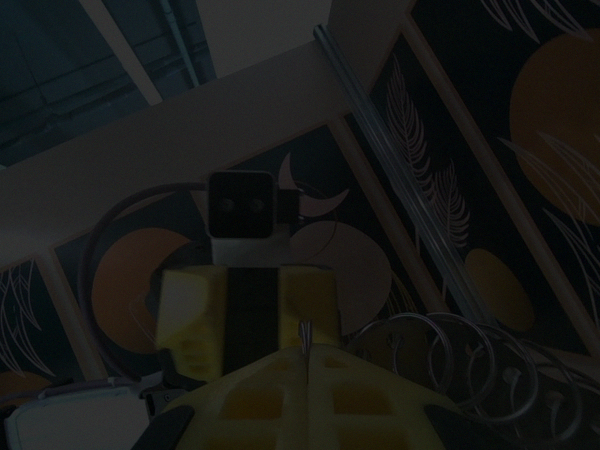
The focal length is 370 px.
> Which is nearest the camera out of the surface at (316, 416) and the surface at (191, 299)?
The surface at (316, 416)
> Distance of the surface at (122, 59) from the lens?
216 cm
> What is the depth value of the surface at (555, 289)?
57 cm
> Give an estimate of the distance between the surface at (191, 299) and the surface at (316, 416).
9 cm
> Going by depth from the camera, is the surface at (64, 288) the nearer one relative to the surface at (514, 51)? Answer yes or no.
No
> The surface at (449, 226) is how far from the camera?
78 cm
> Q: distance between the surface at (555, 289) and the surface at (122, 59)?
240 cm
